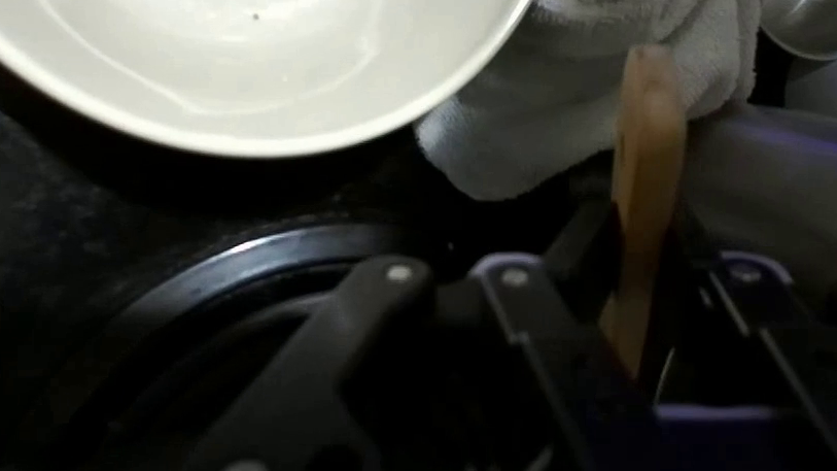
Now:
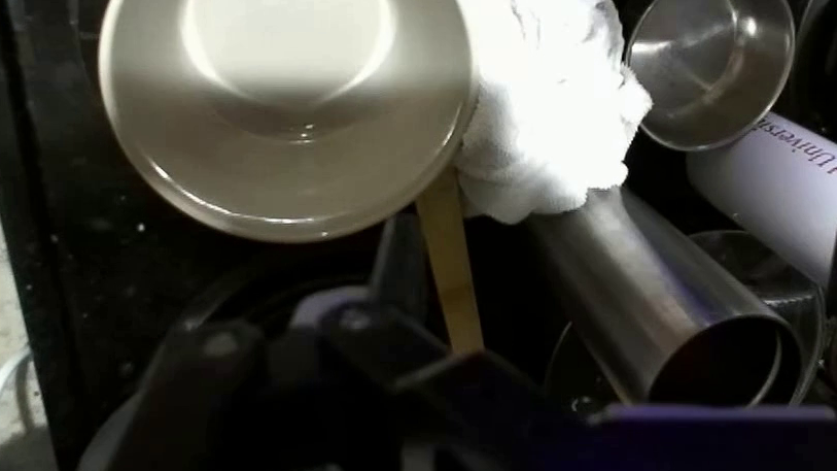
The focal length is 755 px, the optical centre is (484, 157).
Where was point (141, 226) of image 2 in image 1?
out of view
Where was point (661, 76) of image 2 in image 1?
out of view
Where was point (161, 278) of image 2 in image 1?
[5, 328]
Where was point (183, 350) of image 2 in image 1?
on the gripper
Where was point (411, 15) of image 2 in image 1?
out of view
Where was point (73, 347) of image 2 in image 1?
out of view
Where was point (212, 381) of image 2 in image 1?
on the gripper
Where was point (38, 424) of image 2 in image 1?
out of view
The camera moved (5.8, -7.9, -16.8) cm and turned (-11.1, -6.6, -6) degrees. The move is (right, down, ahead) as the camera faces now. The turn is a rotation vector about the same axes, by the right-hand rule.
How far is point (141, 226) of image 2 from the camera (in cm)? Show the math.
Match in image 1: out of view, so can't triangulate
Estimated depth ~ 41.9 cm
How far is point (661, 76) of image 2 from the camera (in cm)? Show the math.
Match in image 1: out of view, so can't triangulate
Estimated depth ~ 47.6 cm
